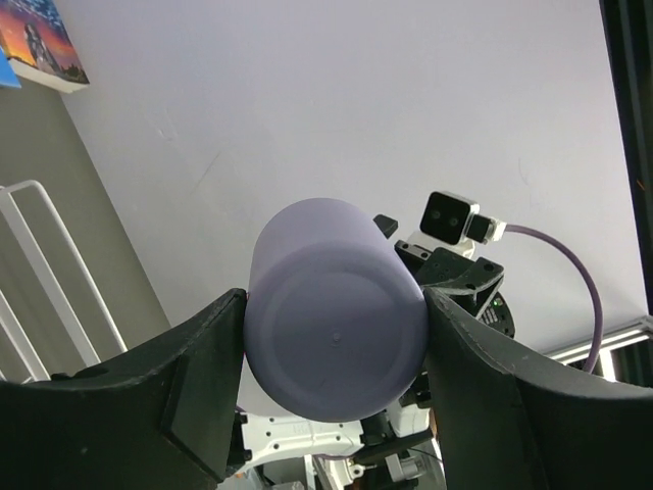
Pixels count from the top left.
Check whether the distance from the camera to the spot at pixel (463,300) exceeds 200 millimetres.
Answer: Yes
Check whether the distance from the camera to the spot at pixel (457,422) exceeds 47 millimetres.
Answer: Yes
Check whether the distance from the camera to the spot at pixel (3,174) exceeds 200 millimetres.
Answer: Yes
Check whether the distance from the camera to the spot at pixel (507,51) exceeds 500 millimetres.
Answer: Yes
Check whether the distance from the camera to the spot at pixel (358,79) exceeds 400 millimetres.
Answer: Yes
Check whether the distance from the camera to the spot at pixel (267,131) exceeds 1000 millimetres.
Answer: No
